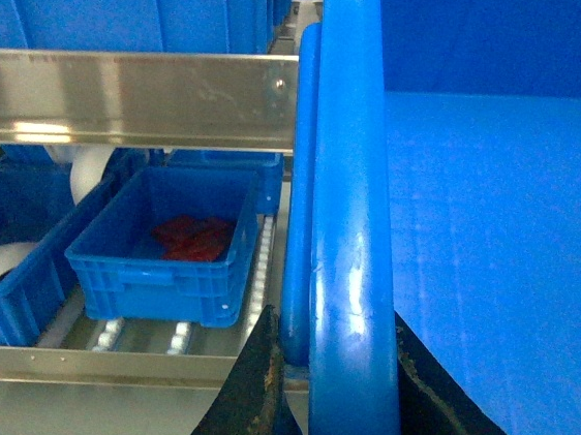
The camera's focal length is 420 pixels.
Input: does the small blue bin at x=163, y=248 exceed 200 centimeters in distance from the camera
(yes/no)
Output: No
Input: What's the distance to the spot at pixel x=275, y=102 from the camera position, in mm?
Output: 427 millimeters
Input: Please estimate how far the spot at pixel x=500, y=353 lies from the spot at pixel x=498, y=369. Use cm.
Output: 0.8 centimeters
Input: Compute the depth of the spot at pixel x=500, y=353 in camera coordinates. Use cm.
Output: 21.7 centimeters
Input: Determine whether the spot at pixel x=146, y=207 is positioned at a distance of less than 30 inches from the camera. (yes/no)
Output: No
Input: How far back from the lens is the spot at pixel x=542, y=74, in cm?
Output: 29.0 centimeters
